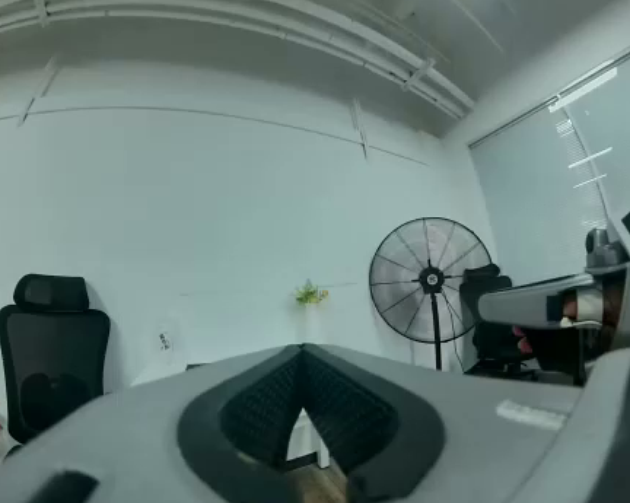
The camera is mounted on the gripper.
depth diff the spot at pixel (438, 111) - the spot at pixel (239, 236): 112.0 centimetres
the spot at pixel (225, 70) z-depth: 120.3 centimetres
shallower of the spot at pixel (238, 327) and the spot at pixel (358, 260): The spot at pixel (238, 327)
